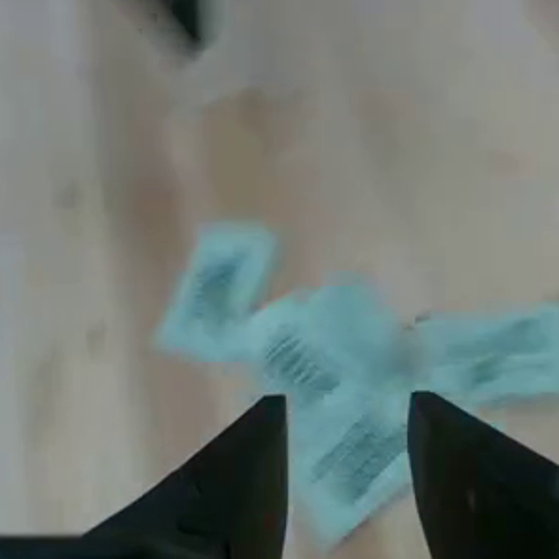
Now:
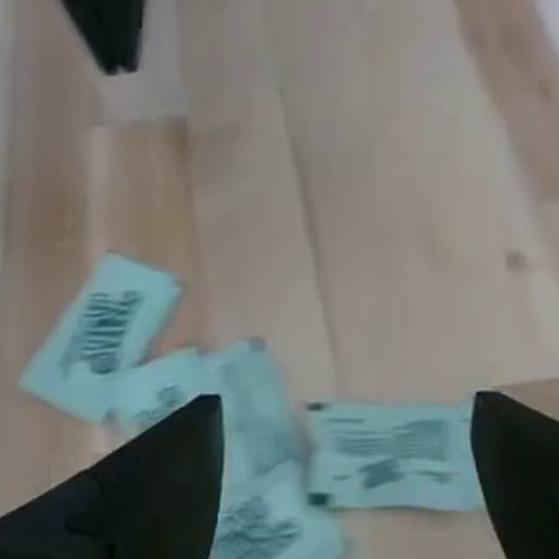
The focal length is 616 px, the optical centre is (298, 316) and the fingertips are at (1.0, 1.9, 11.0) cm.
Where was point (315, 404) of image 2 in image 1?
[417, 317]
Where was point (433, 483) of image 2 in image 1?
[533, 373]
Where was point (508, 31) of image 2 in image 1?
out of view
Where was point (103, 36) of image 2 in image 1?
[185, 28]
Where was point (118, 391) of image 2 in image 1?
[239, 337]
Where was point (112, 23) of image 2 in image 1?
[186, 13]
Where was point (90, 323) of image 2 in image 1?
[202, 284]
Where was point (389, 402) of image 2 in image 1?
[479, 311]
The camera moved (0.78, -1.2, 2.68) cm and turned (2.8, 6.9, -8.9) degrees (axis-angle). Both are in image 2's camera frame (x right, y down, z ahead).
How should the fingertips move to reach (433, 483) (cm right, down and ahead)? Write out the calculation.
Same point in image 1: (533, 373)
Lens distortion: small
Without the rotation = (533, 373) rotated by (-2.8, -6.9, 8.9) degrees = (440, 430)
Shift in y = 430 - 483 = -53 px
Pixels from centre = 430 - 316 = 114 px
Depth = (focal length * move down - pixels from centre * move ahead) / shift = (616 * (-1.2) - 114 * 2.68) / (-53) = (-739.2 - 305.52) / (-53) = -1044.72 / (-53) = 19.7 cm
Right of the camera = (x - centre x) * depth / focal length = (433 - 298) * 19.7 / 616 = 4.3 cm
Down from the camera = (y - centre y) * depth / focal length = (483 - 316) * 19.7 / 616 = 5.3 cm
Offset = (right, down, depth) - fingertips = (4.3, 5.3, 19.7) - (1.0, 1.9, 11.0) = (3.3, 3.4, 8.7) cm
Would the fingertips close on that exact spot? no
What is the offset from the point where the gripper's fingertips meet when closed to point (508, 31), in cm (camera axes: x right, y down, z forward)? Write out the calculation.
Same point in image 1: out of view, so can't triangulate
Depth by eye: about 30.1 cm
Right of the camera: about 10.4 cm
Down from the camera: about -14.1 cm
Offset = (right, down, depth) - fingertips = (10.4, -14.1, 30.1) - (1.0, 1.9, 11.0) = (9.4, -16.0, 19.1) cm
Would the fingertips close on that exact spot? no
